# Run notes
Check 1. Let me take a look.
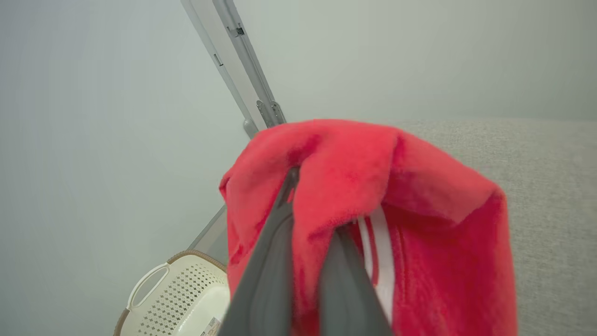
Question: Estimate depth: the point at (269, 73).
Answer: 72.7 cm.

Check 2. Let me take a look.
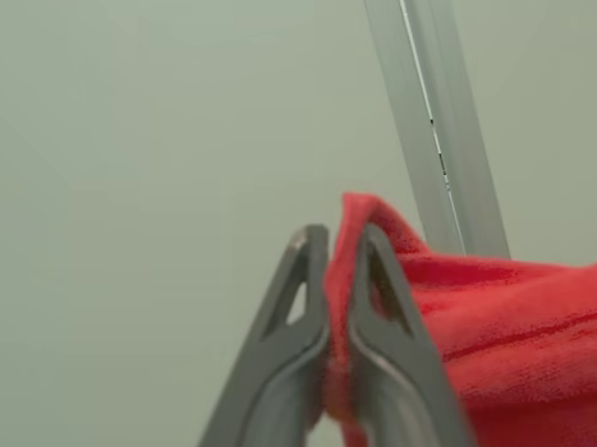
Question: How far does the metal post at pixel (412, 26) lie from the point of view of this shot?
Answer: 48.5 cm.

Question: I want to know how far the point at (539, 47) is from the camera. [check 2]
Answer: 49.2 cm.

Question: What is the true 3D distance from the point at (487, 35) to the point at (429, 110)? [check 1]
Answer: 19.4 cm.

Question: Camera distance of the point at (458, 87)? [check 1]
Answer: 50.6 cm.

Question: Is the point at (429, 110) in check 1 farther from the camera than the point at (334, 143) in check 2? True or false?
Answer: True.

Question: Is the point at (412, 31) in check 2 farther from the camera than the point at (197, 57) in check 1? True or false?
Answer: False.

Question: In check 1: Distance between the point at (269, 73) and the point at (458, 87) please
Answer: 52.0 cm.

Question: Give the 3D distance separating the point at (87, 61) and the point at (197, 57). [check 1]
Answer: 23.0 cm.

